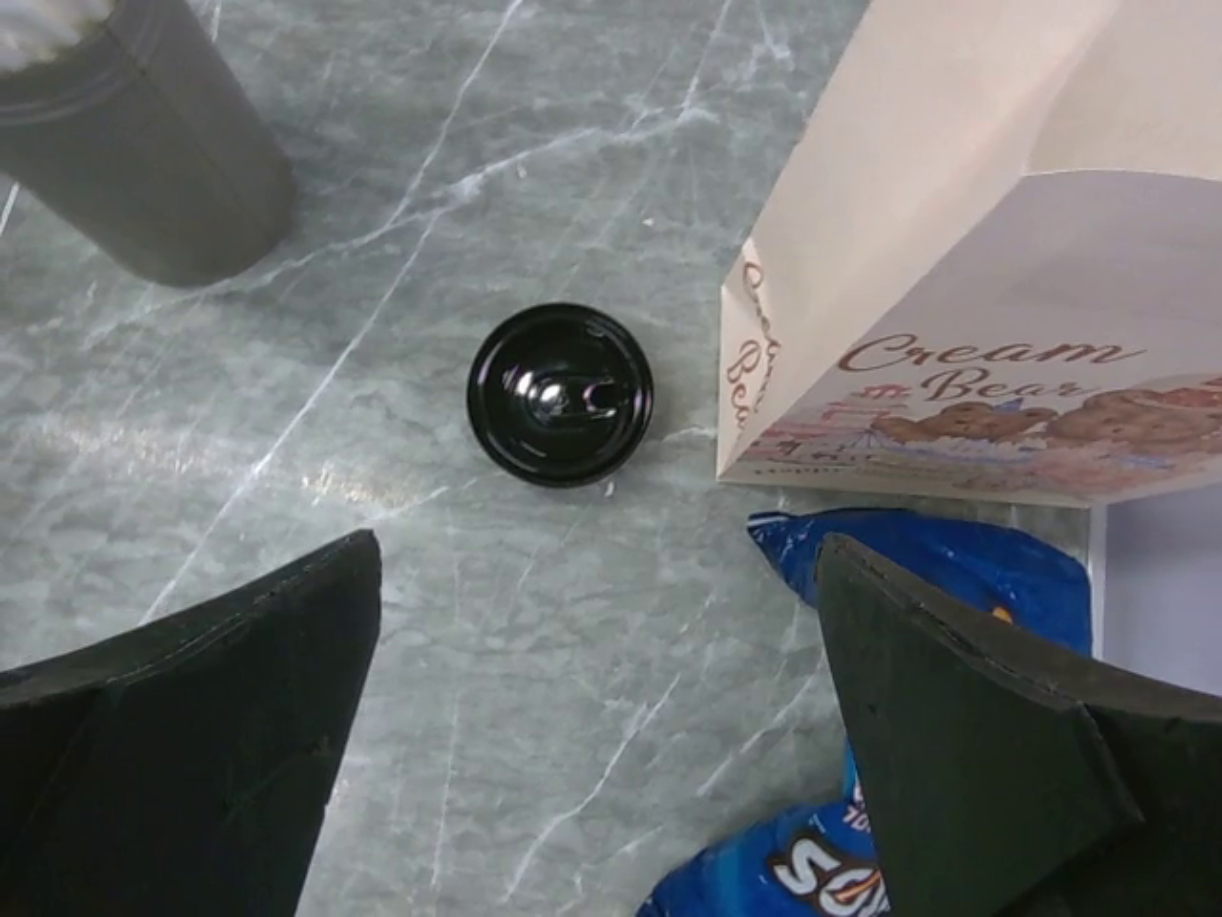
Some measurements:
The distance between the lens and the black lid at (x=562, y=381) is 38cm.
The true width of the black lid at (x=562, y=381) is 9cm.
